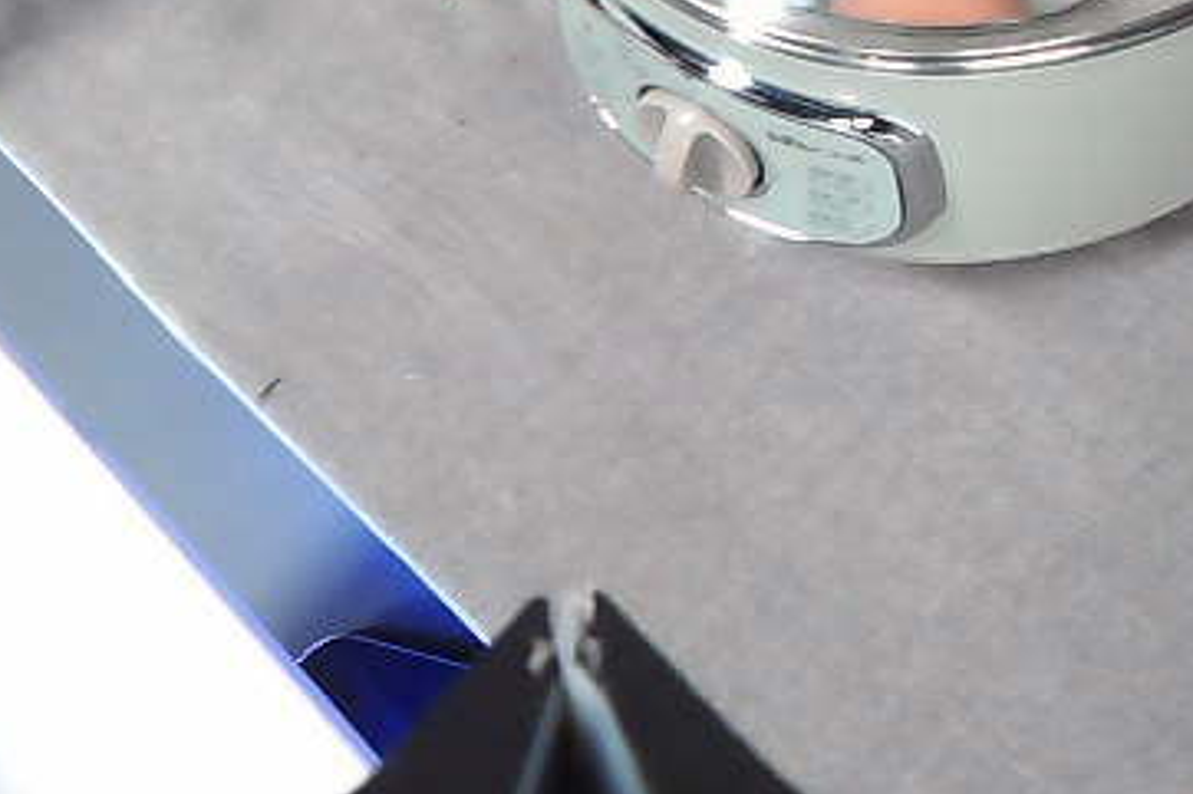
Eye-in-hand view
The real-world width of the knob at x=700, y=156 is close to 0.035 metres.
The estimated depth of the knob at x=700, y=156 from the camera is 0.394 metres.
